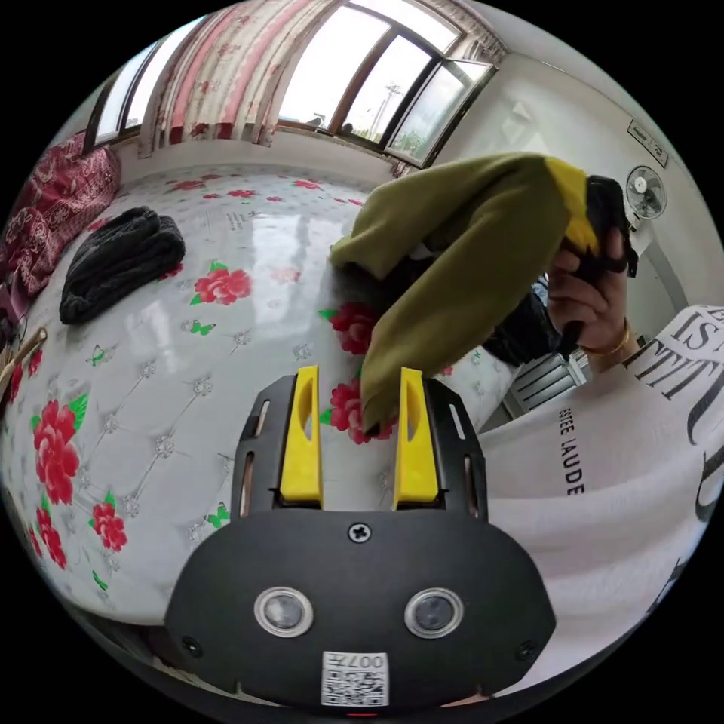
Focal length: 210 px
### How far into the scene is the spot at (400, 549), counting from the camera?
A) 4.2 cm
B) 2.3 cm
A

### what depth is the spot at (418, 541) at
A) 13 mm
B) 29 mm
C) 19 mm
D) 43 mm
D

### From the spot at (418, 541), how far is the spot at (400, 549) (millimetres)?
5 mm

